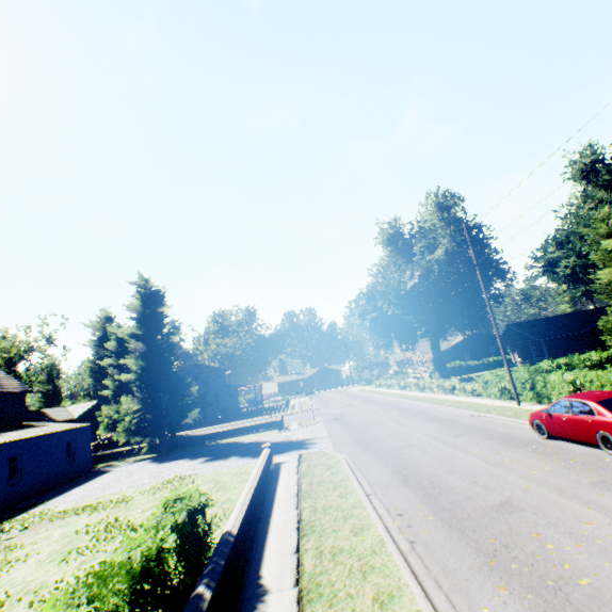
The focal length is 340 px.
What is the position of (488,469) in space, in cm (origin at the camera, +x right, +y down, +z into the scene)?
(593, 529, 1101)

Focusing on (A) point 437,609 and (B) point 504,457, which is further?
(B) point 504,457

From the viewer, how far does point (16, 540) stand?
13.3m

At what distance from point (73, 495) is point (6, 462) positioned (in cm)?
455

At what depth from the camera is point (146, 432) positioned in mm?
28786

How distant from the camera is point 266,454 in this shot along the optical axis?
16099 mm

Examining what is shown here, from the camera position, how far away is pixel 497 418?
18.3m

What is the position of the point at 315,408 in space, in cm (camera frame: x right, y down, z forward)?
(124, 1313, 4385)

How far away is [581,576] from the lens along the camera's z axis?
552 centimetres

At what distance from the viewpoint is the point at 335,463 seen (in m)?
15.1

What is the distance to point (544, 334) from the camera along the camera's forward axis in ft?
114

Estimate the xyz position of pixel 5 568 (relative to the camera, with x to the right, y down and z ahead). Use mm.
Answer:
(-8958, 7861, 10654)

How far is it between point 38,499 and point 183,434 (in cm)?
2325

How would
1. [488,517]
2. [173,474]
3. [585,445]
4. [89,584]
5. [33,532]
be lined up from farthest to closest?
1. [173,474]
2. [33,532]
3. [585,445]
4. [488,517]
5. [89,584]

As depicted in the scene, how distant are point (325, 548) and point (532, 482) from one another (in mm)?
6062

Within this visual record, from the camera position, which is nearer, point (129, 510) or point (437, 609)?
point (437, 609)

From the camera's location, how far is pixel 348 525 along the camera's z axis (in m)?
8.80

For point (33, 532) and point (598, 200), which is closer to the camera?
point (33, 532)

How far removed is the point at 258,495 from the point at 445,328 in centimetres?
3519

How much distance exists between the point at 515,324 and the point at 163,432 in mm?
39006

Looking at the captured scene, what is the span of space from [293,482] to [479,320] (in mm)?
37035

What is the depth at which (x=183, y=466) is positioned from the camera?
852 inches

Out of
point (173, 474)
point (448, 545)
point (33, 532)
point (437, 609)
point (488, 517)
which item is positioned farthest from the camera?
point (173, 474)
